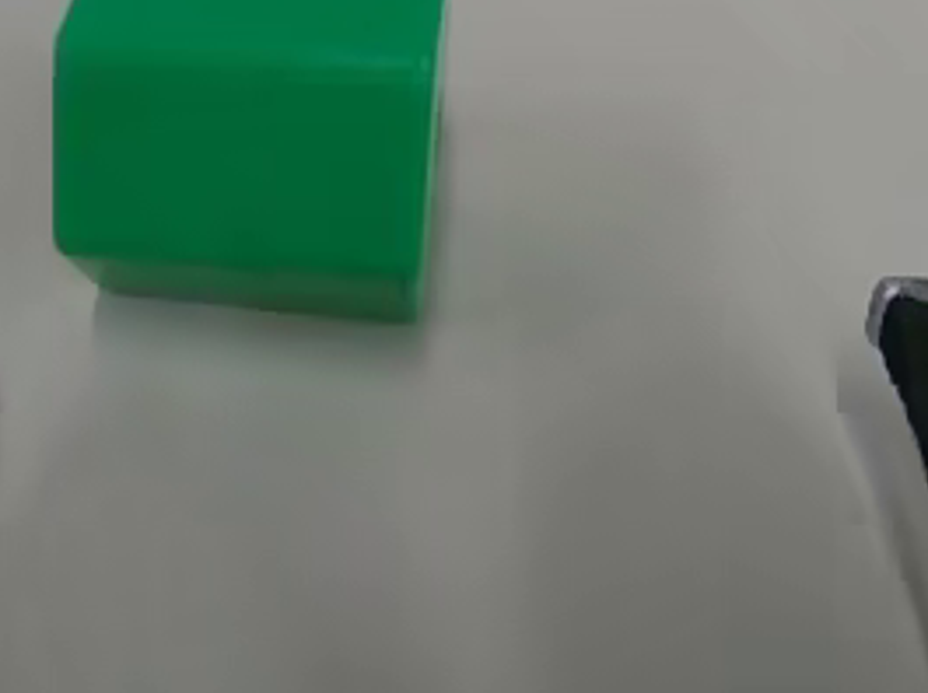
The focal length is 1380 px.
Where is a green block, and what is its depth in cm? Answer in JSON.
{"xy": [250, 71], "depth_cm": 10.1}
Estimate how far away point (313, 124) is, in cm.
10.2
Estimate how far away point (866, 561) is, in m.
0.10
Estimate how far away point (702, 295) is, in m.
0.12
